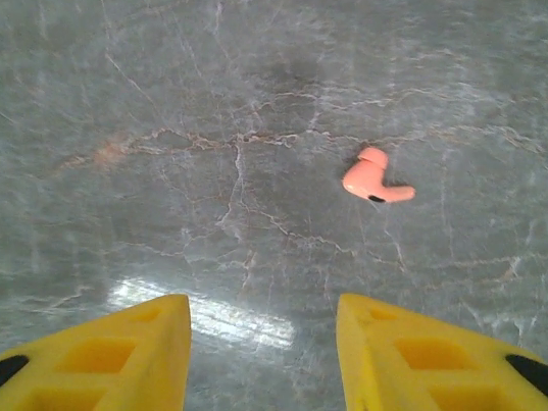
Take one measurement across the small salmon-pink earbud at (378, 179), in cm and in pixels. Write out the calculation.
Physical span ≈ 2.8 cm
Endpoints: (355, 164), (407, 199)
Span in the image = √((407 - 355)² + (199 - 164)²) = 63 px
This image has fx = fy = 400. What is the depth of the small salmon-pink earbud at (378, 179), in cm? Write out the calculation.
Distance from the camera = focal length · physical span / span in the image = 400 · 2.8 / 63 = 17.8 cm
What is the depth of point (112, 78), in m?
0.18
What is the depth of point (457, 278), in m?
0.19
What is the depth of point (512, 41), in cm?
16.7
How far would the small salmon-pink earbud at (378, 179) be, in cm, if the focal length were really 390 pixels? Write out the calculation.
Distance from the camera = focal length · physical span / span in the image = 390 · 2.8 / 63 = 17.3 cm
